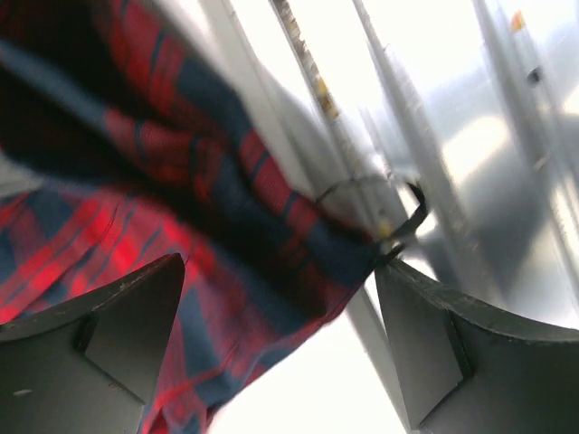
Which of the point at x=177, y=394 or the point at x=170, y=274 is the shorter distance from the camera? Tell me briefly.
The point at x=170, y=274, it seems.
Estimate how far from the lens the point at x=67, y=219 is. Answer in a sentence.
I'd say 24.8 centimeters.
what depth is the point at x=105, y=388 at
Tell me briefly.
Roughly 8.8 centimeters from the viewpoint.
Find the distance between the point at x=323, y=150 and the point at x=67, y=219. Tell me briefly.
Best guess: 20.6 centimeters.
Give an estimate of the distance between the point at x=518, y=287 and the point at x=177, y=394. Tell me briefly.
Approximately 17.6 centimeters.
